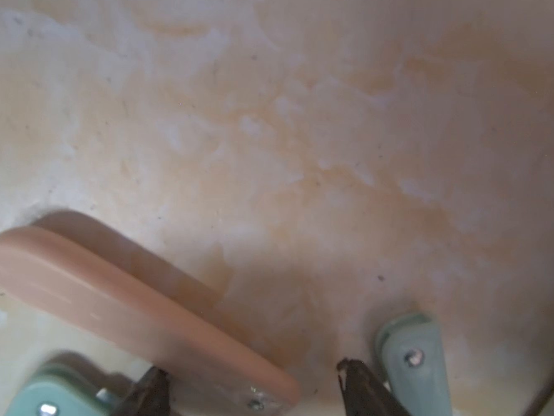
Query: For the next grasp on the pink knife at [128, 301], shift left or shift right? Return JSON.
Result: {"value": "left"}
